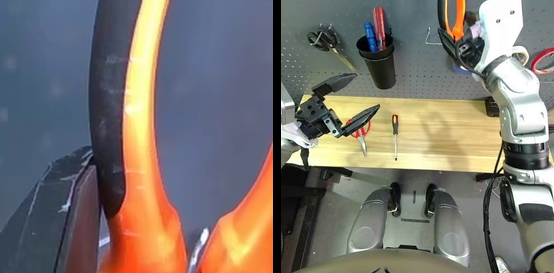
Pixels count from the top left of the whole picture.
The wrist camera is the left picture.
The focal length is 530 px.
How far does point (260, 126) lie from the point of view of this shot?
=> The depth is 7.1 inches.
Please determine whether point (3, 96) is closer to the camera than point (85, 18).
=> nope
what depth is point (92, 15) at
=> About 7.9 inches from the camera.
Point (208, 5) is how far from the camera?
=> I'd say 6.9 inches.
